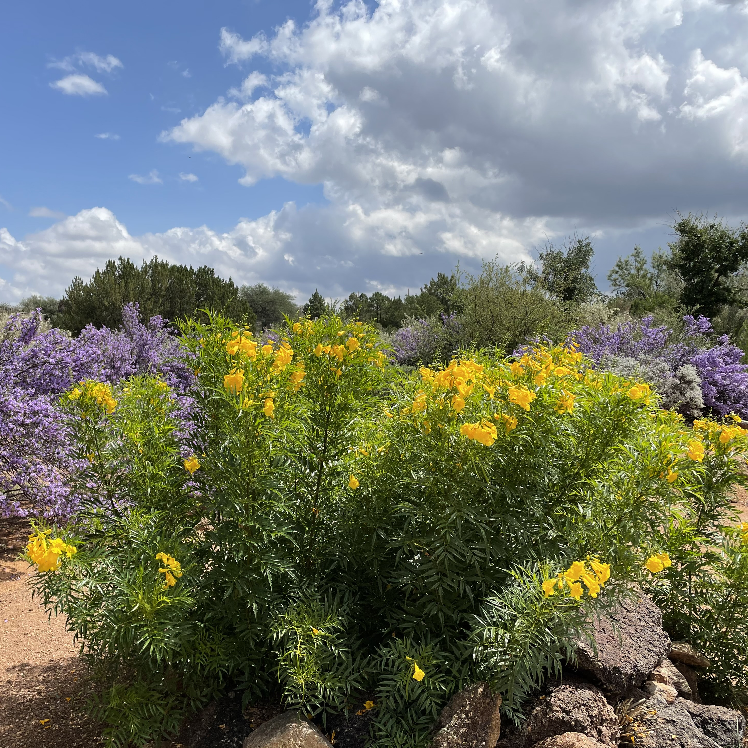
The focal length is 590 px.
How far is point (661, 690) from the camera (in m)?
2.650
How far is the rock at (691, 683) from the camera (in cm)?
304.5
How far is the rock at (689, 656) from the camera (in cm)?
300.0
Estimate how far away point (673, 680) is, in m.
2.771
